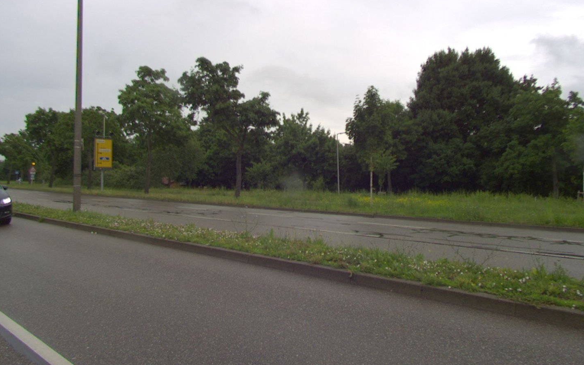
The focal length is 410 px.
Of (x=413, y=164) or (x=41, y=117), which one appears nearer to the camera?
(x=413, y=164)

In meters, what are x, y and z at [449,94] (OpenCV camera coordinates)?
(15.10, -8.24, 39.09)

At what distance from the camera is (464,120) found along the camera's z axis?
38.6 metres

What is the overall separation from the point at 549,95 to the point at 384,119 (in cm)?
1852

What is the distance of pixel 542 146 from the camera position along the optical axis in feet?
103

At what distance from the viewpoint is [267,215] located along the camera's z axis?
62.0 feet

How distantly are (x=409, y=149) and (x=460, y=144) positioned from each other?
684 centimetres

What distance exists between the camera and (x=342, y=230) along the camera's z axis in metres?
12.7

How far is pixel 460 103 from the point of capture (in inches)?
1519

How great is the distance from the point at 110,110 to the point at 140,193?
417 inches

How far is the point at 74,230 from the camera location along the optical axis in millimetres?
11221

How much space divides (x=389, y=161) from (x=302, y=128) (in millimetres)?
20381

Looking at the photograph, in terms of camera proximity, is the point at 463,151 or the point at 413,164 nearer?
the point at 463,151

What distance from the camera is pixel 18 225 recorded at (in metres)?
12.5

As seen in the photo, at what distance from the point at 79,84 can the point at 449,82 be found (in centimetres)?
3482

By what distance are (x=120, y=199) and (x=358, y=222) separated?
85.9 ft

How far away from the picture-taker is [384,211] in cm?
1942

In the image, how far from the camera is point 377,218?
18.4 meters

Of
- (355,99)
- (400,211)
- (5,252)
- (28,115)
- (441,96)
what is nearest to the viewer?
(5,252)

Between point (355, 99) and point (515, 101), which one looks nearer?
point (355, 99)

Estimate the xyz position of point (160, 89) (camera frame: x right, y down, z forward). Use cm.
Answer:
(-1122, -770, 3435)

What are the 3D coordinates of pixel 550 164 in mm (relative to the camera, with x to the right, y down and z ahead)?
(20509, -1405, 32642)

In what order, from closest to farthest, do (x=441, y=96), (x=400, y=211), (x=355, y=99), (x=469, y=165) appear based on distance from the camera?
(x=400, y=211), (x=355, y=99), (x=469, y=165), (x=441, y=96)
